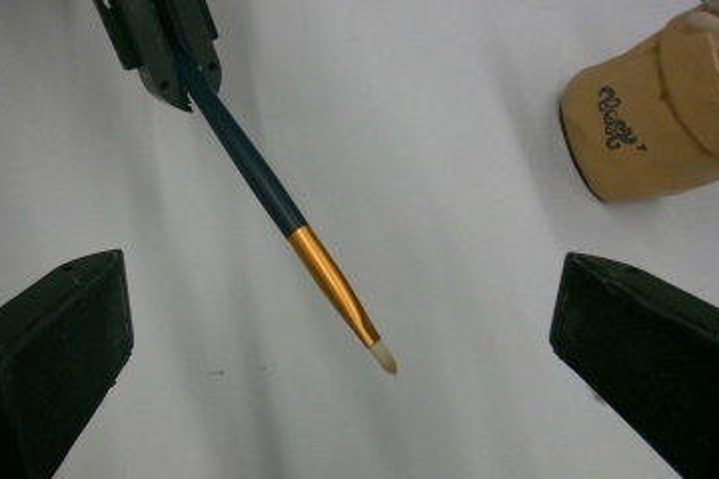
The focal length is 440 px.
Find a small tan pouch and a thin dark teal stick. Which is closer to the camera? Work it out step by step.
Small tan pouch: at (644, 104), depth ≈ 20.0 cm
Thin dark teal stick: at (264, 182), depth ≈ 12.0 cm
Compare the depths: 12.0 < 20.0
Closer to the camera: thin dark teal stick
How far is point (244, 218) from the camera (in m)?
0.199
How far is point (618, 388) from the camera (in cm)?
7.5
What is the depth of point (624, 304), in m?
0.072
